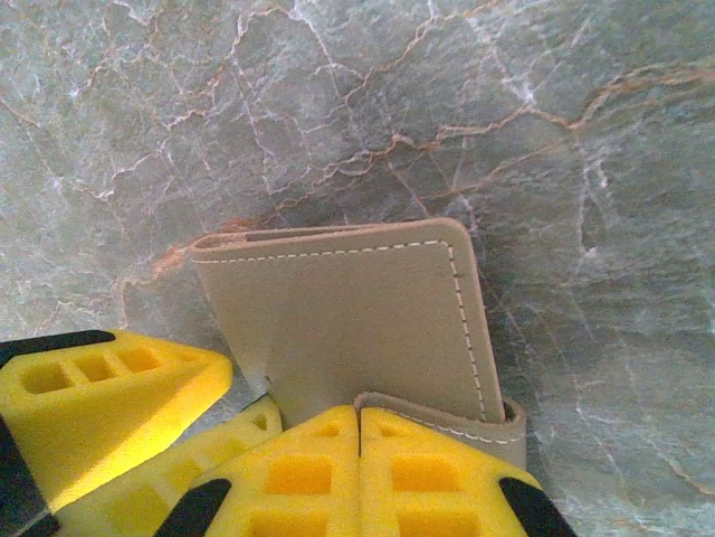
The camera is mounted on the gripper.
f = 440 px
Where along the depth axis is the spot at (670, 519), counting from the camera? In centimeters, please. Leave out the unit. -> 9.4
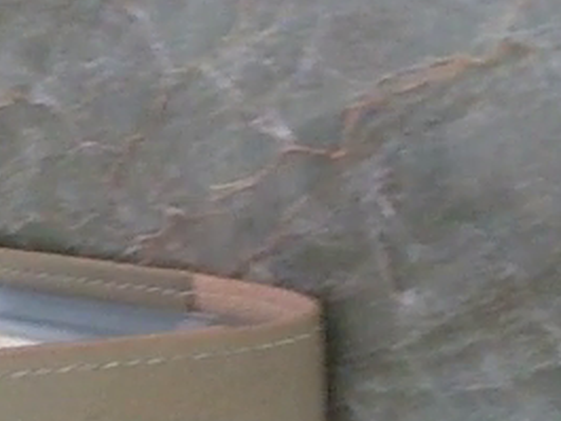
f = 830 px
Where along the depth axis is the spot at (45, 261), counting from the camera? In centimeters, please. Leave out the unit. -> 15.5
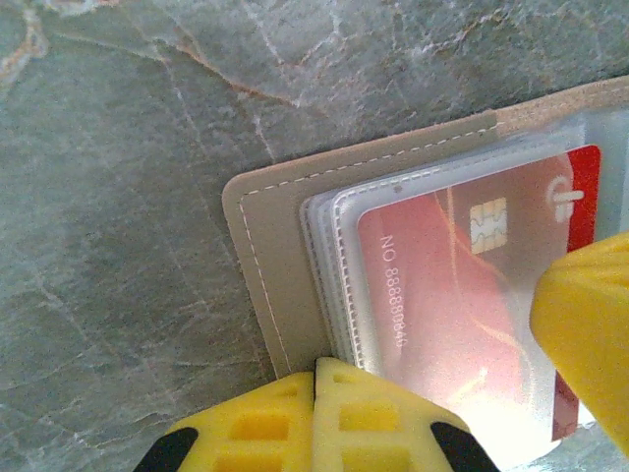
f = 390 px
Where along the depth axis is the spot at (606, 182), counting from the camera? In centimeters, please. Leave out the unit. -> 8.5
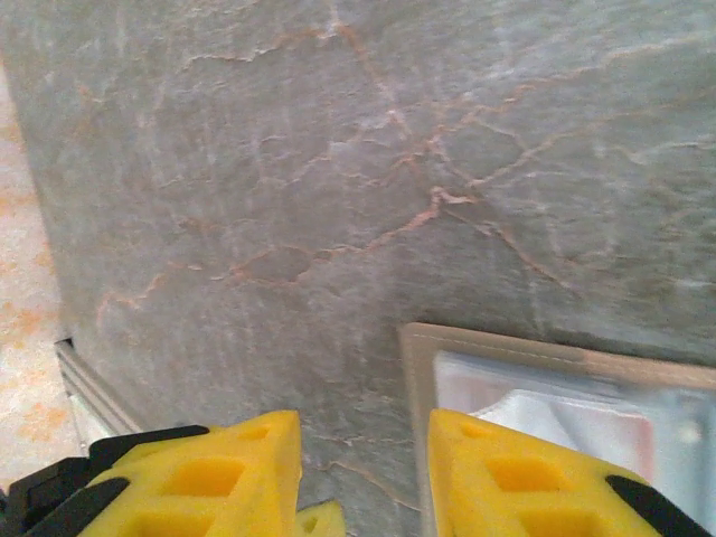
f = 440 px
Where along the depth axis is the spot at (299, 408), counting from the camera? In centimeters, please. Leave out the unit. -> 21.6
